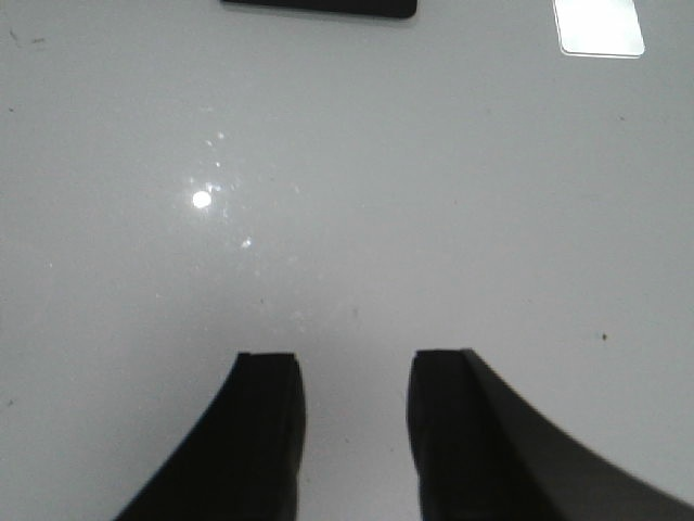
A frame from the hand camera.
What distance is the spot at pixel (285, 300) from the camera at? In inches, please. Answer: The depth is 13.0 inches.
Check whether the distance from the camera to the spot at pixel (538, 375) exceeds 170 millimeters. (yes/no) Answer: yes
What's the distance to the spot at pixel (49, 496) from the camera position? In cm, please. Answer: It's roughly 28.2 centimeters from the lens.
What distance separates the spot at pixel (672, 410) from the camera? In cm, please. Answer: Close to 30.7 centimeters.
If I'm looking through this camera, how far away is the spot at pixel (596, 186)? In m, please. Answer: The spot at pixel (596, 186) sits about 0.370 meters away.
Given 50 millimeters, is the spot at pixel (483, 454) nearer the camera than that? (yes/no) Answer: no
